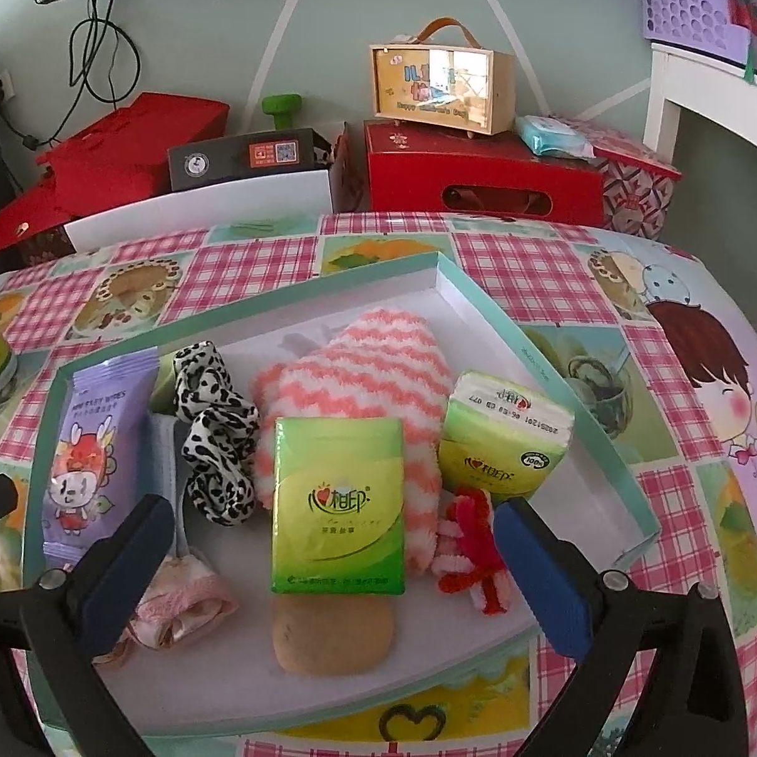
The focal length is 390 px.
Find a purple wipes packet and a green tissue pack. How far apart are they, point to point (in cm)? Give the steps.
Purple wipes packet: at (92, 492), depth ≈ 13.1 cm
Green tissue pack: at (339, 469), depth ≈ 13.1 cm
Difference in the image plane ≈ 10.1 cm
Depth difference = 13.1 − 13.1 = 0.0 cm
Distance = √(difference in the image plane² + depth difference²) = √(10.1² + 0.0²) = 10.1 cm
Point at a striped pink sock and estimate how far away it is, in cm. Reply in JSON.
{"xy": [384, 365], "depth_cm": 18.7}
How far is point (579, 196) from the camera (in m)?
0.395
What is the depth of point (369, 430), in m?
0.137
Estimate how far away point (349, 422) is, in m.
0.139
